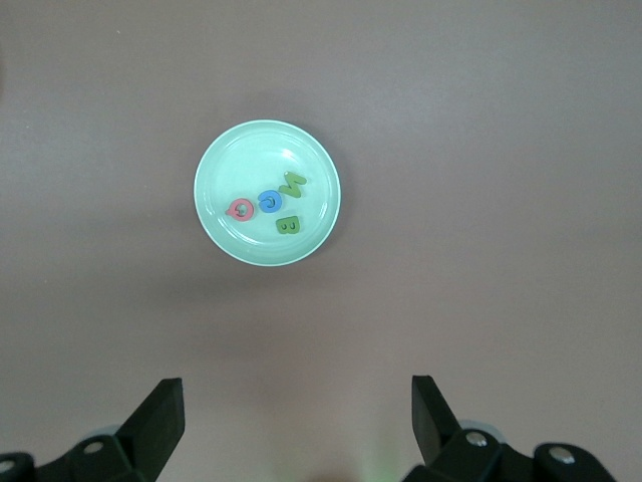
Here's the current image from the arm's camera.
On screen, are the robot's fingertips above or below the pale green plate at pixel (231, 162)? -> below
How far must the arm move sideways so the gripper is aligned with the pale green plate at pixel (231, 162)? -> left 11.3 centimetres
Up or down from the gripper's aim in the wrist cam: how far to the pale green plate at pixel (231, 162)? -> up 12.7 centimetres
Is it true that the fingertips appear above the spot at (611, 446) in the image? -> yes
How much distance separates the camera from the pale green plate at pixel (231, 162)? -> about 53.5 centimetres
